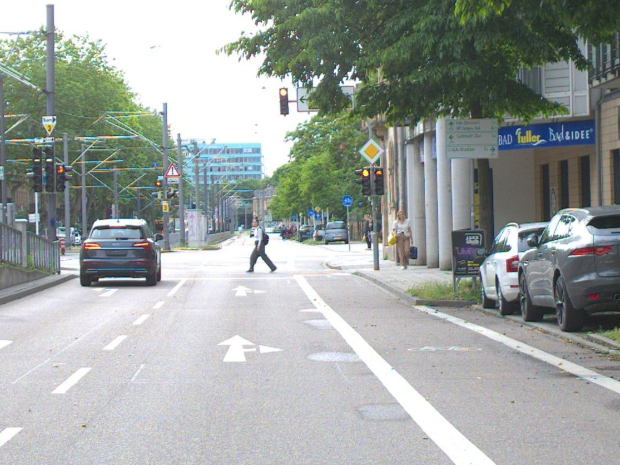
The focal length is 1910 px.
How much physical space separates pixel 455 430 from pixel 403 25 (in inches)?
833

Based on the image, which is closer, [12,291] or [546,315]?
[546,315]

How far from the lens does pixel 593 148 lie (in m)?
51.7

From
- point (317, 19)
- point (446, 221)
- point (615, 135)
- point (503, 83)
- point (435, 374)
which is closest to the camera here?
point (435, 374)

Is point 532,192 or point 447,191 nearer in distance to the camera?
point 447,191

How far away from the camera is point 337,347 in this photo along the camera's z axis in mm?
23407

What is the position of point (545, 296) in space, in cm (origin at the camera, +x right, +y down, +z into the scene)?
(351, 95, 2841)

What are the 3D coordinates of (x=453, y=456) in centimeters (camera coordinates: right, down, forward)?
(92, 144, 1229)

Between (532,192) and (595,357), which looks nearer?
(595,357)

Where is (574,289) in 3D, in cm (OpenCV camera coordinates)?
(363, 78, 2617)

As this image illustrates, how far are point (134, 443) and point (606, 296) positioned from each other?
12609 millimetres

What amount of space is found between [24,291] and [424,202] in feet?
79.2

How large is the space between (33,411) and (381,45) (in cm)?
2065

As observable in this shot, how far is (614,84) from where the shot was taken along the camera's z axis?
41456 millimetres

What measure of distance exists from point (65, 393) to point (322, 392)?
2.30 meters

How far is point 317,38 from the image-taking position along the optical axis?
1426 inches

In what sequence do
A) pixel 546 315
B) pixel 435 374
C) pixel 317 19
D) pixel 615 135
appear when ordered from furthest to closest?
pixel 615 135, pixel 317 19, pixel 546 315, pixel 435 374

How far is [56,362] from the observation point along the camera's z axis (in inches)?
810

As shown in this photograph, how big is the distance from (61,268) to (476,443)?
120 feet

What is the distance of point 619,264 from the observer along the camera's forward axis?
24.9 meters

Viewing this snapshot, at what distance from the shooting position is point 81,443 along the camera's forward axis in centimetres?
1300

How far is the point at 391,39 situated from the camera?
1496 inches

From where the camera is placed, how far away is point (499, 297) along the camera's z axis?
110 feet
